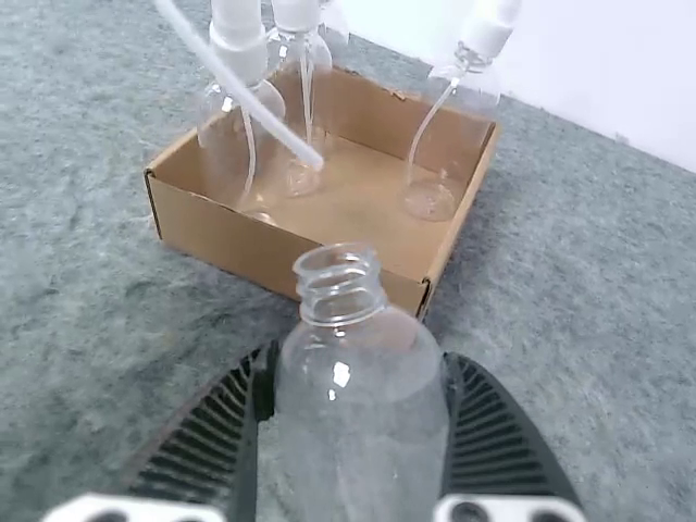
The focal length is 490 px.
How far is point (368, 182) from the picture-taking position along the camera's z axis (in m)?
0.337

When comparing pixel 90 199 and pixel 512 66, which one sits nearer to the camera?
pixel 90 199

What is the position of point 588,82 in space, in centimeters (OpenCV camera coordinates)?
(18.8, -14.7, 40.2)

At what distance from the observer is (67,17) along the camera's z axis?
0.434 m

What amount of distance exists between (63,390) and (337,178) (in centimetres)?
20.0

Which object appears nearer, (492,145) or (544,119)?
(492,145)

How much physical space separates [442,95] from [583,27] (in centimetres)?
18.8

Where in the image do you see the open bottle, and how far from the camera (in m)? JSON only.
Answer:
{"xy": [358, 381], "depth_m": 0.113}

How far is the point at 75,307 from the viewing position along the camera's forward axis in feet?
0.800

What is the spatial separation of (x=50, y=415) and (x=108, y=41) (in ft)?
1.105

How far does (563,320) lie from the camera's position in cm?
27.9

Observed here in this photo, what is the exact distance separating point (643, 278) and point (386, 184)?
0.569 feet

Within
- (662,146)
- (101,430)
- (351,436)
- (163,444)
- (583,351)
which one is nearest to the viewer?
(163,444)

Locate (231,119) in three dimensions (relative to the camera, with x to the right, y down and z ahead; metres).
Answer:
(-0.058, -0.065, 0.223)

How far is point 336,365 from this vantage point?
0.115 meters

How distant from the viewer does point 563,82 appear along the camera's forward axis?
16.21 inches

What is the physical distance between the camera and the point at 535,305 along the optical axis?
0.283 meters

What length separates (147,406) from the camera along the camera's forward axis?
217 millimetres
